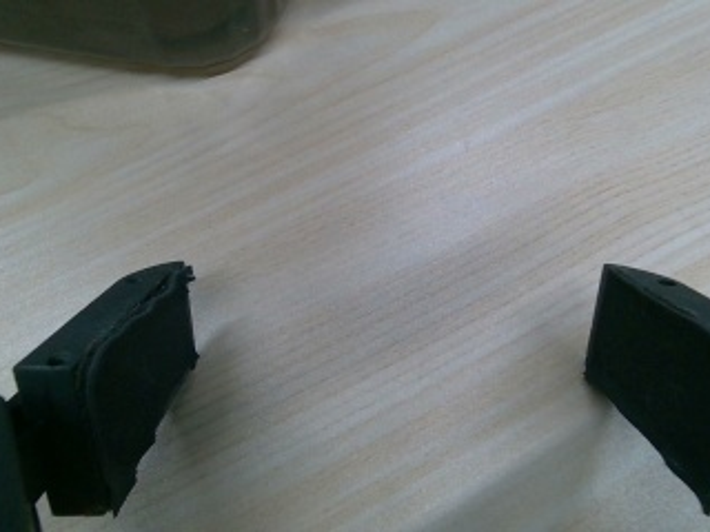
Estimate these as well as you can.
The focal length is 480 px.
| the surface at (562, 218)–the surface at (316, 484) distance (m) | 0.08 |
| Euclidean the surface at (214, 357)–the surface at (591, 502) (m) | 0.08 |
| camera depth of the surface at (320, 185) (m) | 0.12 |
